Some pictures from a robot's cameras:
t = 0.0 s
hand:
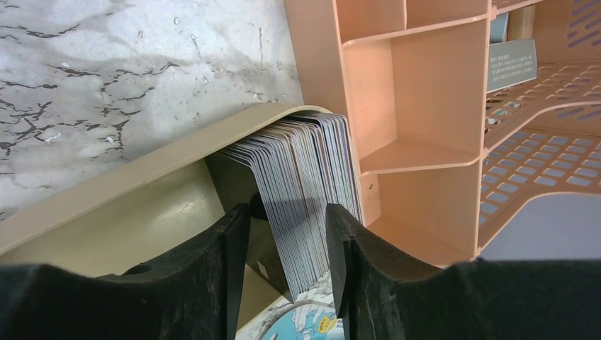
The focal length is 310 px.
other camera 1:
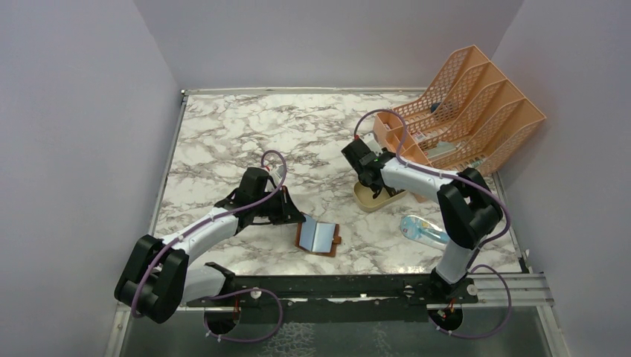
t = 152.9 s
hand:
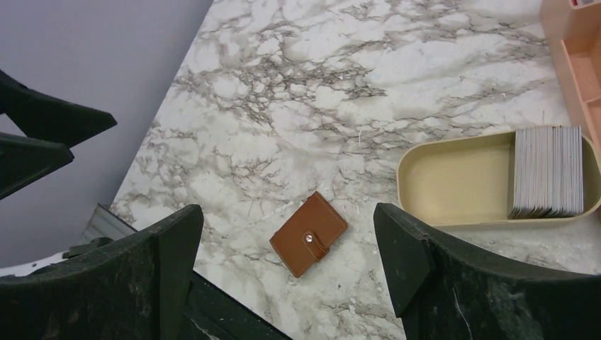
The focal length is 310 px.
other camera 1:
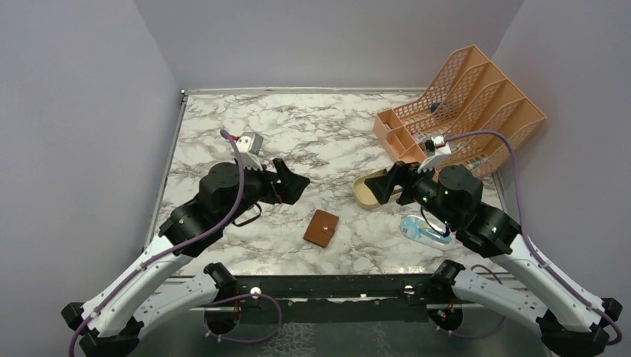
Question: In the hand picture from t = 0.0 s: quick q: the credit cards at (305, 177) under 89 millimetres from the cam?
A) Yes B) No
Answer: B

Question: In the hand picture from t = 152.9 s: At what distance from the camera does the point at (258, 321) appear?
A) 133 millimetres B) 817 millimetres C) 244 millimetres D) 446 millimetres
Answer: D

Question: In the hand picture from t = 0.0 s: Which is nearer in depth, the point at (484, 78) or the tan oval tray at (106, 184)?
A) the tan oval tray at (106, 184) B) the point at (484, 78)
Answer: A

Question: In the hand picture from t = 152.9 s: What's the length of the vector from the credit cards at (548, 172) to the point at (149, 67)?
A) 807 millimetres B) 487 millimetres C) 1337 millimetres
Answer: A

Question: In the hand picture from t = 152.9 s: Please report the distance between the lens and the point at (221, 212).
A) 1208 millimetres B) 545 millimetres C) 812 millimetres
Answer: B

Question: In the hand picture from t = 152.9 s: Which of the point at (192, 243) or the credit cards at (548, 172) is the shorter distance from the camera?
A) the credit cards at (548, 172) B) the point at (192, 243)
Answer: B

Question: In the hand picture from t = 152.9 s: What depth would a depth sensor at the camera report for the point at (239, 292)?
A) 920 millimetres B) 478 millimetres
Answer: B

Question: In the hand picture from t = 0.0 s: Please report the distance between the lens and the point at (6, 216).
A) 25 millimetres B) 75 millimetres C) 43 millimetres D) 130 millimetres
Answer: D

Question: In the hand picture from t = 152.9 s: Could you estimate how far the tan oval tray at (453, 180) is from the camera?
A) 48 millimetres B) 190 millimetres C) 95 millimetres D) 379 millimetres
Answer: D

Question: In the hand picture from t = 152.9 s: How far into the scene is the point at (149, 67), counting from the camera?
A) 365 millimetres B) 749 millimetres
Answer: B

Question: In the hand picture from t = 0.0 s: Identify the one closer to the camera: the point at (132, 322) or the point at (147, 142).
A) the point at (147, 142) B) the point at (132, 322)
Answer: B

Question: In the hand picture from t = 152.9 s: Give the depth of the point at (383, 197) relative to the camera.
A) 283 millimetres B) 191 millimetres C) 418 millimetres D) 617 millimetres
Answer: C

